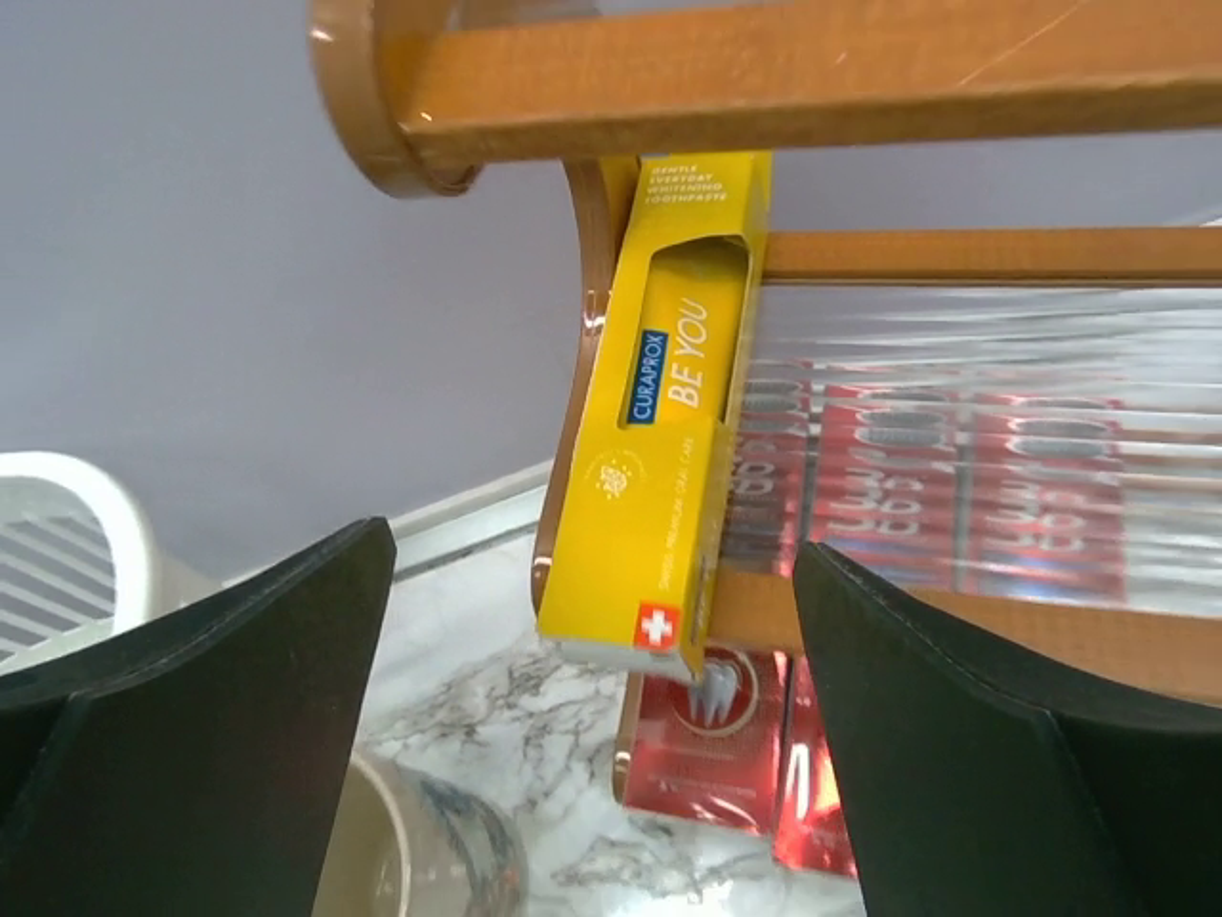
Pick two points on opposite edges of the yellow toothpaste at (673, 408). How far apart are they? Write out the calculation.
Real size ≈ 4.2 cm
Edge pixels: (587, 396), (736, 418)
Size in pixels = √((736 − 587)² + (418 − 396)²) = 151 px
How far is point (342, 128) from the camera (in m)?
0.113
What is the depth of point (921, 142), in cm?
10.1
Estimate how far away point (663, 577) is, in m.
0.174
